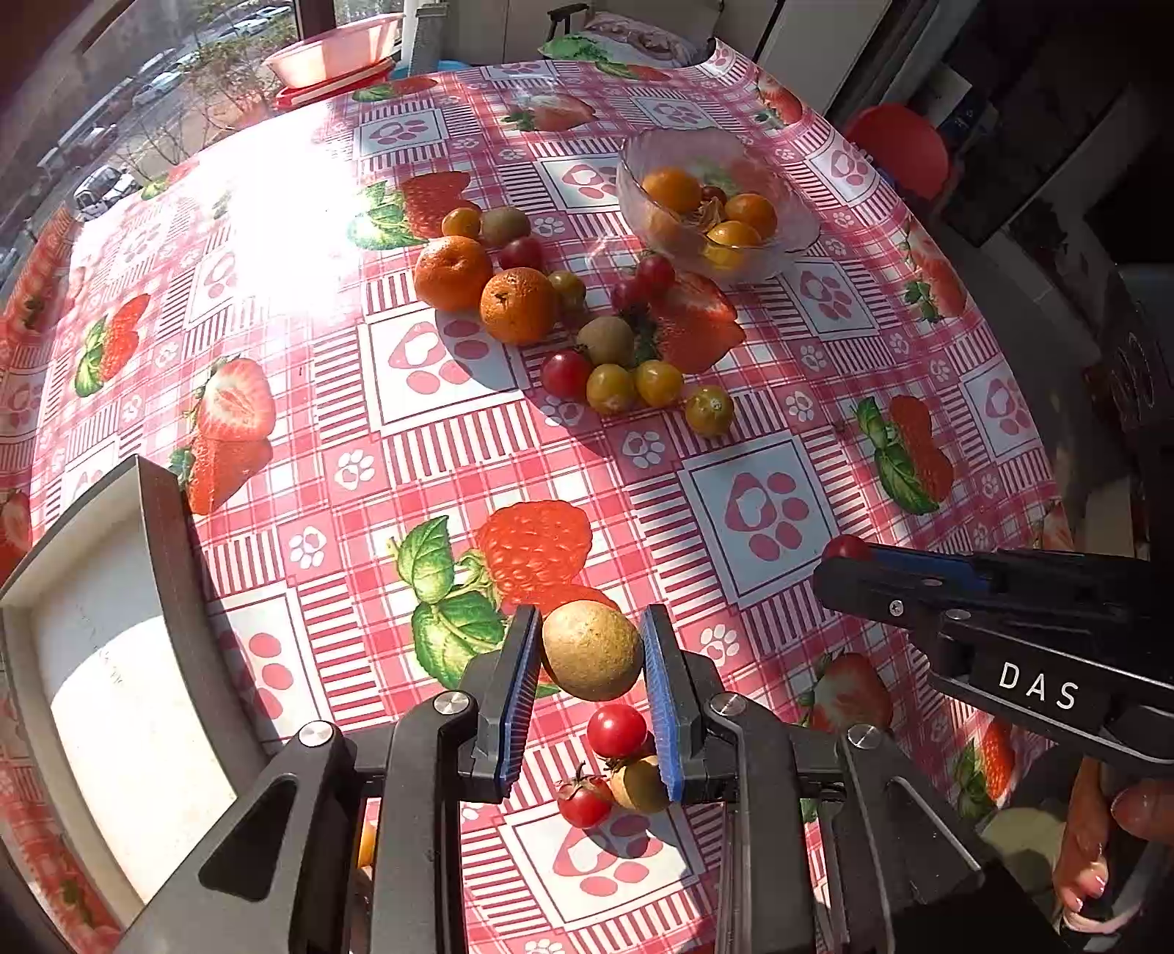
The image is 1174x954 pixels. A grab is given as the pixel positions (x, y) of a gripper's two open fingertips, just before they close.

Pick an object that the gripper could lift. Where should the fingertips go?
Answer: [[425, 338], [501, 257]]

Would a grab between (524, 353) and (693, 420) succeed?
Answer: No

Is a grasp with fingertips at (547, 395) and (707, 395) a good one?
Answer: No

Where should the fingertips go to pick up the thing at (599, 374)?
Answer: [[547, 437], [646, 326]]

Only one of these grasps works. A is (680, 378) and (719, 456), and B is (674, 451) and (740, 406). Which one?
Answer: B

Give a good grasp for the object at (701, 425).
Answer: [[663, 464], [735, 380]]

